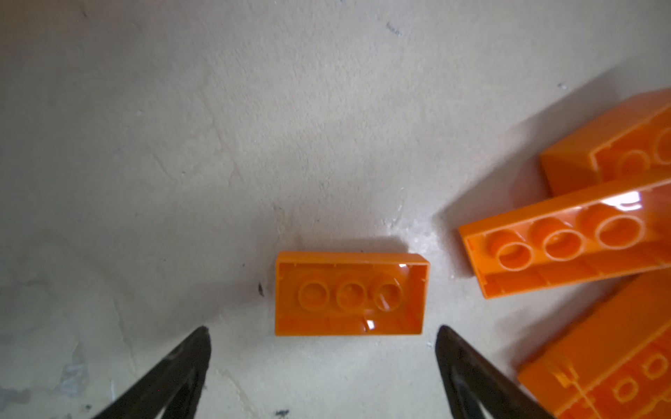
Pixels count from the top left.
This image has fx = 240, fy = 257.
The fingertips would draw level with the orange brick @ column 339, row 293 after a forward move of 1 cm.
